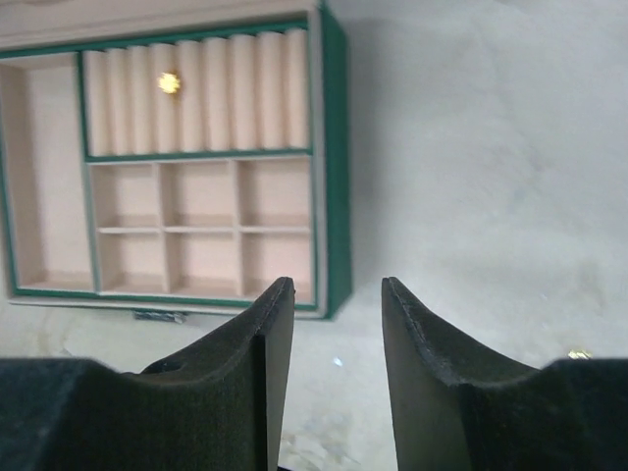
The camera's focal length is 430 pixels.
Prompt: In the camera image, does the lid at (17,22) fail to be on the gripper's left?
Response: no

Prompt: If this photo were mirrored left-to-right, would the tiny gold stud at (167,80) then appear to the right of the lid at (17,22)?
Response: no

